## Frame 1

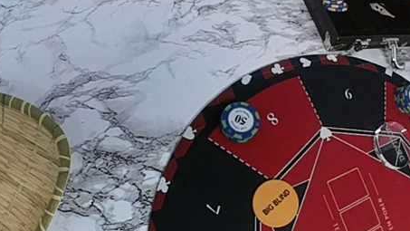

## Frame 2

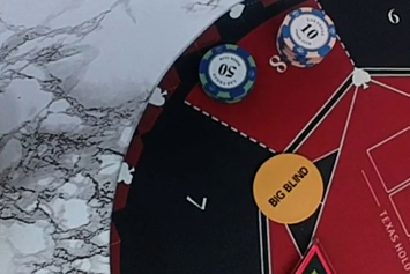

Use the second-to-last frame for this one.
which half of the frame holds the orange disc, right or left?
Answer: Right
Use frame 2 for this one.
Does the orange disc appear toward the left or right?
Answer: Right
